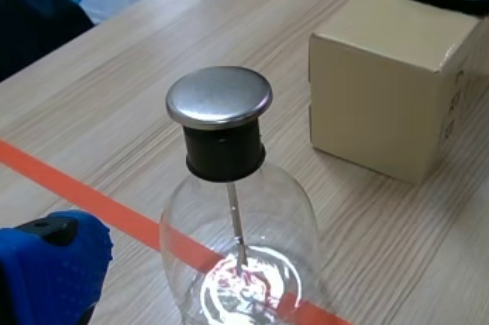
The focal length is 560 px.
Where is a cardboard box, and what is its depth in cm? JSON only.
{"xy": [402, 66], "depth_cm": 36.0}
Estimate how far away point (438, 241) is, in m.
0.38
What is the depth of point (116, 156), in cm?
46.9
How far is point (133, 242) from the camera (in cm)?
40.0
